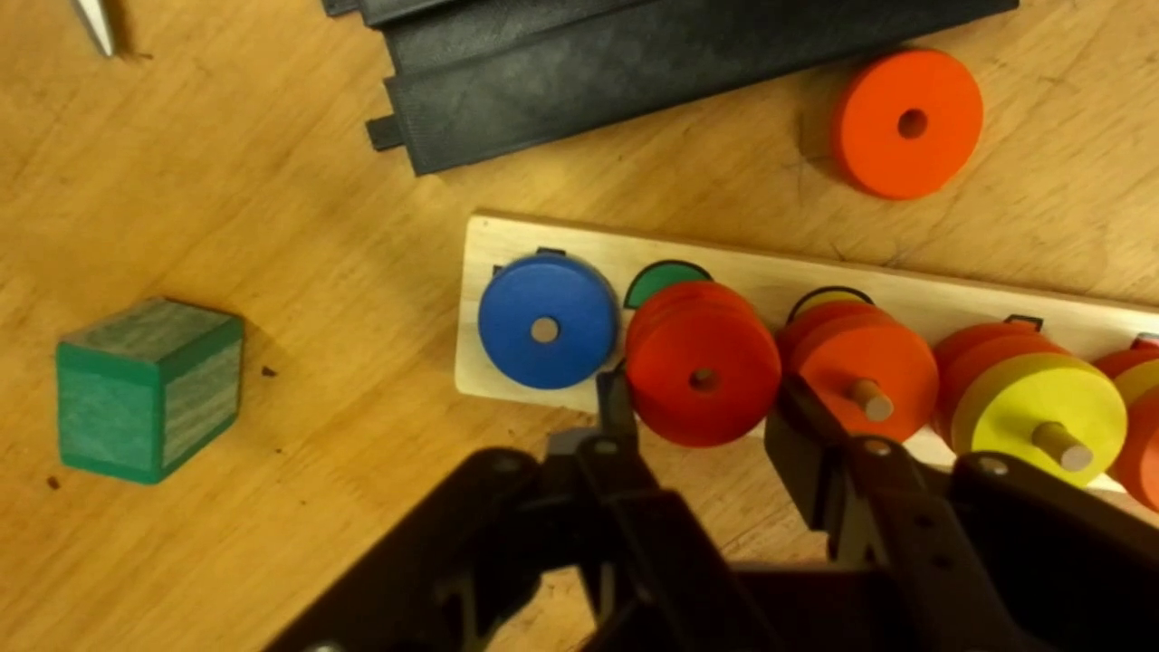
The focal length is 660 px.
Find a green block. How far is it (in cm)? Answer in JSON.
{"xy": [150, 365], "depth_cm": 16.6}
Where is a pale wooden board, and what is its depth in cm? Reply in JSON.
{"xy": [939, 304], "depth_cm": 18.4}
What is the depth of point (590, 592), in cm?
11.8
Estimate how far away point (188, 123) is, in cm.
18.5
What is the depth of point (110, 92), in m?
0.184
